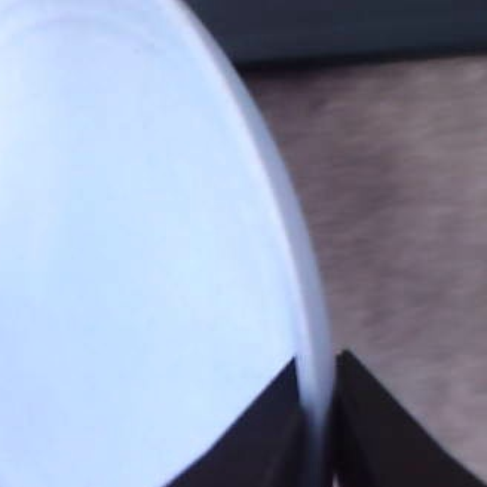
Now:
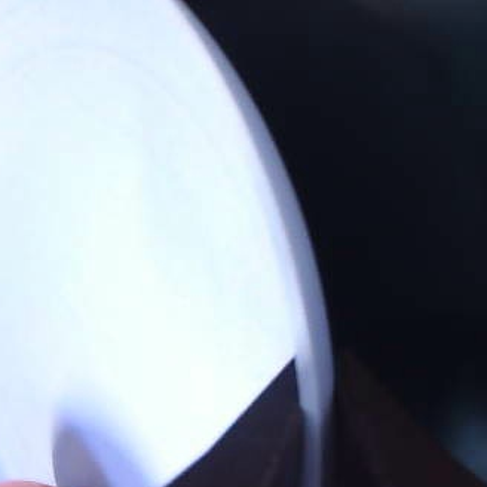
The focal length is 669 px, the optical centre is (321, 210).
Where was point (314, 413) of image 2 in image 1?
moved
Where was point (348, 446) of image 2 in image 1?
on the gripper
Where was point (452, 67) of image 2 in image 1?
out of view
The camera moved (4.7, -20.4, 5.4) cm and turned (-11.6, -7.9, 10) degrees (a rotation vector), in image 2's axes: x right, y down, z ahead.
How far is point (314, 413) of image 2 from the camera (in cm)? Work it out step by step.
In image 1: it moved, so can't triangulate
Depth ≈ 10.1 cm
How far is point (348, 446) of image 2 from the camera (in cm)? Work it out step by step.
In image 1: it moves with the camera, so can't triangulate
Depth ≈ 9.4 cm
